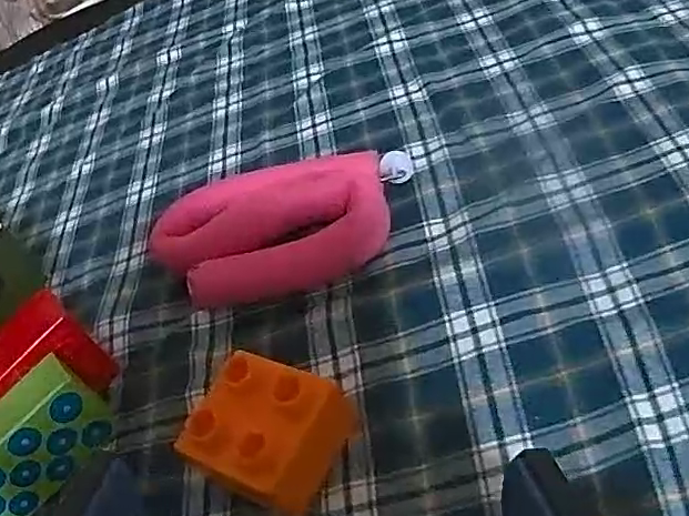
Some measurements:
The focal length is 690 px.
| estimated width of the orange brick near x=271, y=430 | 4 cm |
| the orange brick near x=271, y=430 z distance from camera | 16 cm |
